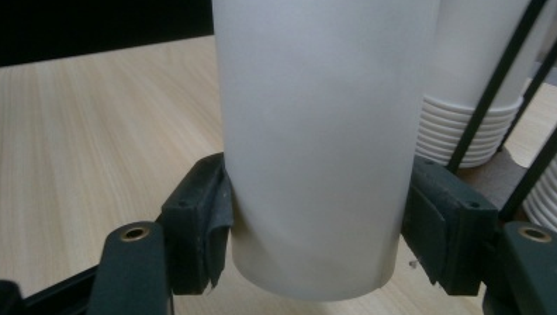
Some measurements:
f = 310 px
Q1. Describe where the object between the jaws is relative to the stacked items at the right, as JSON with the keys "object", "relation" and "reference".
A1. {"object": "white cup", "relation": "next to", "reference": "stack of white cups"}

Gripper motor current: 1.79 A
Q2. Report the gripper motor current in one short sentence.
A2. The gripper motor current is 1.79 A.

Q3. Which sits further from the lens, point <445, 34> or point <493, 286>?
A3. Point <445, 34>

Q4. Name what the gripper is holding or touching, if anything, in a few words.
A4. A white cup

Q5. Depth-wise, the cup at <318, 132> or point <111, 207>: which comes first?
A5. The cup at <318, 132>

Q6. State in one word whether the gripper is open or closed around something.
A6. Closed

